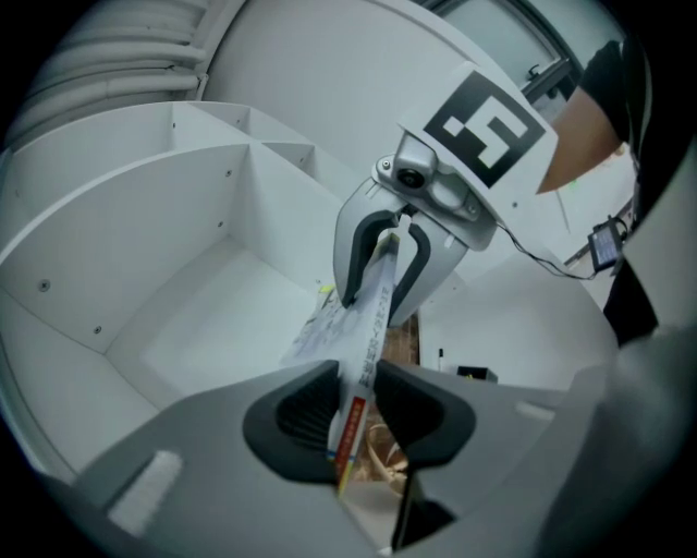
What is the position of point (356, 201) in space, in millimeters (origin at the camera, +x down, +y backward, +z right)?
(-61, -125, 3)

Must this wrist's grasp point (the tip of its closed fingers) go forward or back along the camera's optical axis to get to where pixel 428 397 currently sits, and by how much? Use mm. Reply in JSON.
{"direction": "back", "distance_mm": 53}

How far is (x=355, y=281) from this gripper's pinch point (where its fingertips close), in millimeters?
59

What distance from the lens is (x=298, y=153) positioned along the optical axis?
0.404 metres

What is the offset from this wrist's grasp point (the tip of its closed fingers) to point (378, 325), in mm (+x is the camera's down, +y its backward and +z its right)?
(-17, -12, 12)

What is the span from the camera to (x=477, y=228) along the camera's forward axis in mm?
99

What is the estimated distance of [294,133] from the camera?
16.93 inches

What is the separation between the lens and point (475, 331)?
504 mm

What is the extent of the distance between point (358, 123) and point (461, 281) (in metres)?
0.803

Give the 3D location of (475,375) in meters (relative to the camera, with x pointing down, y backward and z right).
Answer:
(0.265, -0.345, 0.331)

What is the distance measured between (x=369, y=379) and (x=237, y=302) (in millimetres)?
327

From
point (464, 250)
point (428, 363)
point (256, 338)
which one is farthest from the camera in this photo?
point (428, 363)

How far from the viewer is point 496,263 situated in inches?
22.79

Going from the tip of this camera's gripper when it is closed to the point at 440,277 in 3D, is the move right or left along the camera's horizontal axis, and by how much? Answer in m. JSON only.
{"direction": "right", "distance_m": 0.060}

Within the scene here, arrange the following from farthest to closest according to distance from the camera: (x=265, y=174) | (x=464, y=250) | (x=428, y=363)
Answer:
(x=428, y=363) → (x=265, y=174) → (x=464, y=250)

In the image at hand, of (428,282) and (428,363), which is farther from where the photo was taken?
(428,363)

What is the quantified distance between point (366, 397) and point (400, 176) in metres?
0.146

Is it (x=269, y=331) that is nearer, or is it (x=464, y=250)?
(x=464, y=250)

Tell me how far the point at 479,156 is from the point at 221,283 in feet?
1.419

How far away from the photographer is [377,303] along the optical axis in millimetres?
118

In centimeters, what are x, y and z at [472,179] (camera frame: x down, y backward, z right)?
(-5.5, -7.2, 6.6)

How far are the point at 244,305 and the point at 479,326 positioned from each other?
0.729 m

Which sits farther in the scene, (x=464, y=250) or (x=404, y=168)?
(x=464, y=250)

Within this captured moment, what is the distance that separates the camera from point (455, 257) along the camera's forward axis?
11.2 centimetres

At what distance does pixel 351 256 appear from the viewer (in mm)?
136

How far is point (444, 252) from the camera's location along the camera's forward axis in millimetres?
113

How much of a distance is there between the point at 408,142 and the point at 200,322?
1.288ft
